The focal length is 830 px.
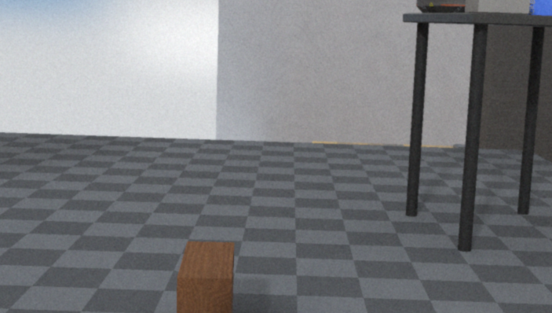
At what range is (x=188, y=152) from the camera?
1071mm

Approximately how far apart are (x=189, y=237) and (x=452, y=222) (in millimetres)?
239

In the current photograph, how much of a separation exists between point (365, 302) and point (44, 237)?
0.27 metres

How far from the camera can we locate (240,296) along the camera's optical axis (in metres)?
0.52

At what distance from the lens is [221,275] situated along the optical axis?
1.363 feet

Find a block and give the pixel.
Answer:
[205,300]

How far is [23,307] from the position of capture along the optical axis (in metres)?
0.48

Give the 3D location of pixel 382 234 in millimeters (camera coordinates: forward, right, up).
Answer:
(680, 88, -65)

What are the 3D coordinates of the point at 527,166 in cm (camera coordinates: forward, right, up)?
(76.3, 23.3, -0.9)

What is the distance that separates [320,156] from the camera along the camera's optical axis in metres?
1.07

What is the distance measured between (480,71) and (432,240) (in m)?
0.14

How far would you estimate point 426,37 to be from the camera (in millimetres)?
723

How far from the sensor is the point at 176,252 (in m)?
0.61

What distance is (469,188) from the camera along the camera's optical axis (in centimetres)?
62.8
